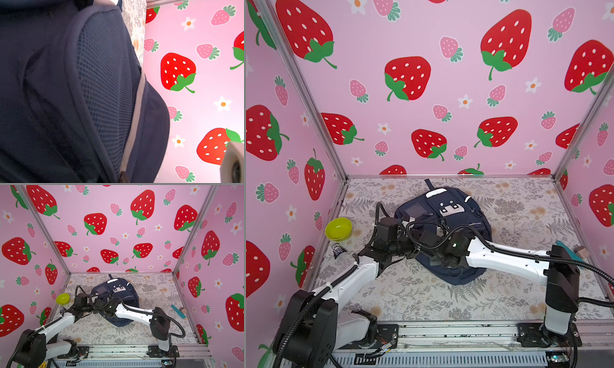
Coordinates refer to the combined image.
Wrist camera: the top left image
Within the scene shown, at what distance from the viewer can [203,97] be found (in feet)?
2.22

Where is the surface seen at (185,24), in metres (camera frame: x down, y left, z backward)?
(-0.303, -0.310, -0.716)

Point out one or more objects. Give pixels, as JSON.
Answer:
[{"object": "bag", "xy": [7, 77]}]

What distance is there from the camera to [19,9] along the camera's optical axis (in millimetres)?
64

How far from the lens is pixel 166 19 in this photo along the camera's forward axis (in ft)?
2.46

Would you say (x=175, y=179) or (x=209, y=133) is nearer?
(x=209, y=133)

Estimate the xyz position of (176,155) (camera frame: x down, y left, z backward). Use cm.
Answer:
(31.5, -28.3, -71.9)

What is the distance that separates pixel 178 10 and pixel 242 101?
493 mm

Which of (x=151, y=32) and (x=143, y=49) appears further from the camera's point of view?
(x=151, y=32)

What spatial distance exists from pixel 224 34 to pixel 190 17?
0.17 meters

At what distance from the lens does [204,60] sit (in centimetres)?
68.1

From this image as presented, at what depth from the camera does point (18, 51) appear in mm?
65

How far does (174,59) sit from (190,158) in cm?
47.7

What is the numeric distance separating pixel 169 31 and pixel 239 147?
2.461ft

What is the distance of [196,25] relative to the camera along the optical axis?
69.9 centimetres

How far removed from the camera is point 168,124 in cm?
17.5

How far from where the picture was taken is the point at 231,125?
635 mm
